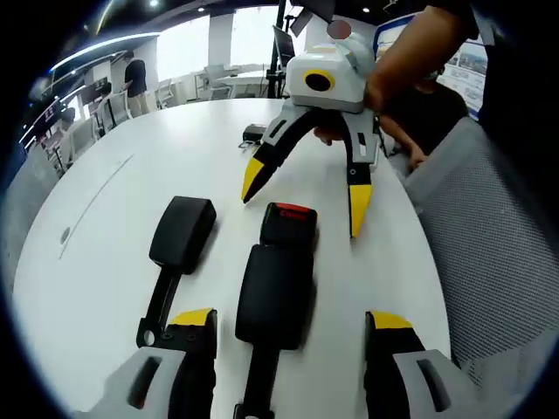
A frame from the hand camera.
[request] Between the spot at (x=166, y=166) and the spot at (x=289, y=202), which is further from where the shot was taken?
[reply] spot at (x=166, y=166)
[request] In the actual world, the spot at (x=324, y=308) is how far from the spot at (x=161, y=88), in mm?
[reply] 4860
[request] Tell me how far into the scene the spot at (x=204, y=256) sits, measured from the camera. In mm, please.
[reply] 159
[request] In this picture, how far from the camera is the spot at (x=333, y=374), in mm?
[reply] 101
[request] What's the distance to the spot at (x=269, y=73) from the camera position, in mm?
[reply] 690
